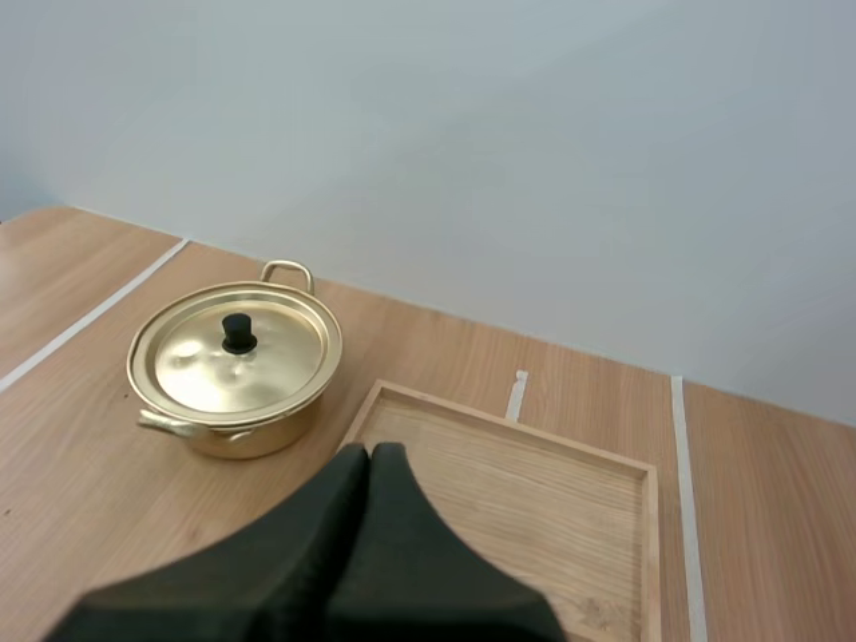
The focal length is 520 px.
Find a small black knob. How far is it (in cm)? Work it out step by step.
Pixel: (238, 331)
Edges: (239, 313), (239, 353)
Size in pixels = 353 - 313 = 40 px
True size ~ 3.3 cm
Distance from the camera = focal length * true size / size in pixels = 520 * 3.3 / 40 = 42.9 cm
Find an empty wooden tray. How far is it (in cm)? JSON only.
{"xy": [535, 514], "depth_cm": 41.6}
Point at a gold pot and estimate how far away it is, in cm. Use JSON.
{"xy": [242, 431], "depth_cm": 38.3}
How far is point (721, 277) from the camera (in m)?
0.48
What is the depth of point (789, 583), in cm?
40.3
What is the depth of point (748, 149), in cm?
40.5
